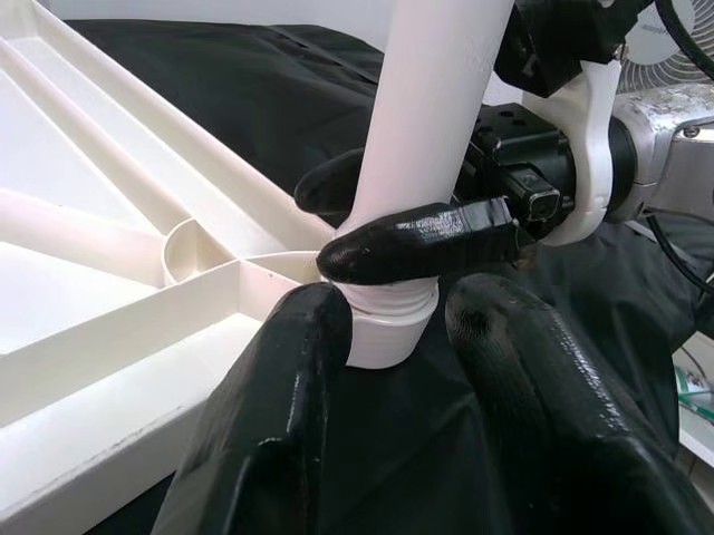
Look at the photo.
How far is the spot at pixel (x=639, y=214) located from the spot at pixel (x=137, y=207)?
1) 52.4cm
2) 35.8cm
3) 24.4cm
3
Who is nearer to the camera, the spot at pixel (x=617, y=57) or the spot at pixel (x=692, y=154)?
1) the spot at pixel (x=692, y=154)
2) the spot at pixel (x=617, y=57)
2
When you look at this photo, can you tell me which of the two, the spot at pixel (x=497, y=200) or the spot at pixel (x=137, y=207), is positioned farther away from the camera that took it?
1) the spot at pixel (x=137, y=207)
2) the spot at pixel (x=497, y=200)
1
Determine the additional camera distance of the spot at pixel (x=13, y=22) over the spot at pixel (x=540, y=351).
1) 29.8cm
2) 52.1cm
1
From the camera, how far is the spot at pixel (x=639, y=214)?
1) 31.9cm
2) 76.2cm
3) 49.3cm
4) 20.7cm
4
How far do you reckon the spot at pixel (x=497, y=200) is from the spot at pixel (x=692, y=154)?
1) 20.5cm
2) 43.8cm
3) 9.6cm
3
